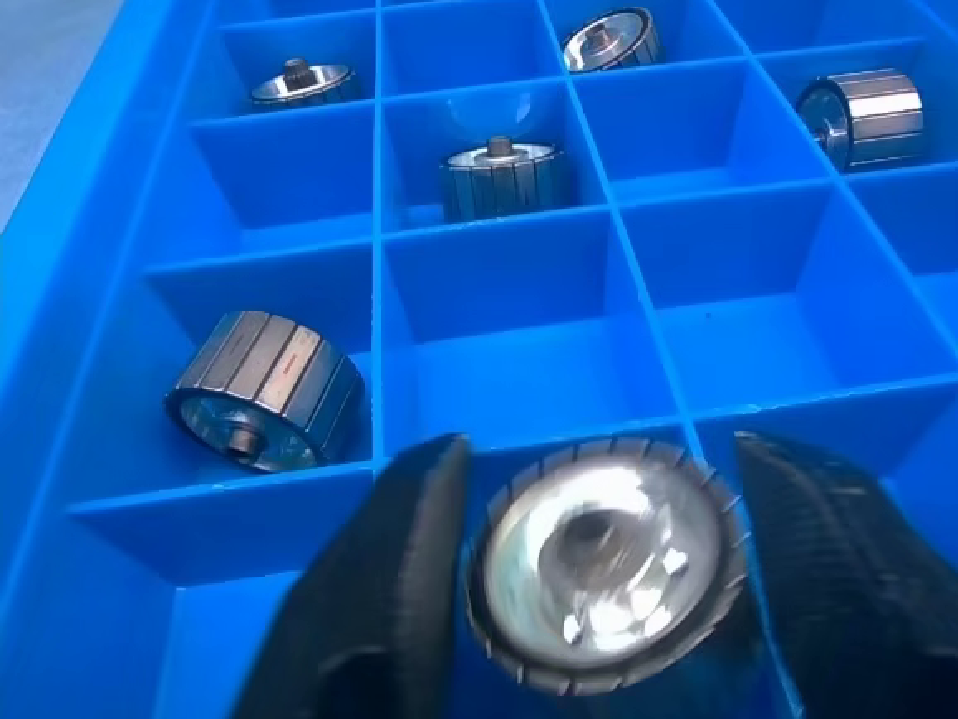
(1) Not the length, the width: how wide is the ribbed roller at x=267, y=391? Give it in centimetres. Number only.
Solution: 3.3
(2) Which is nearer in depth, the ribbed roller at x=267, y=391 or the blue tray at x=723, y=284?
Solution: ribbed roller
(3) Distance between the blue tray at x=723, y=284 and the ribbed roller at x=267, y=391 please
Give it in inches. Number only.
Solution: 4.2
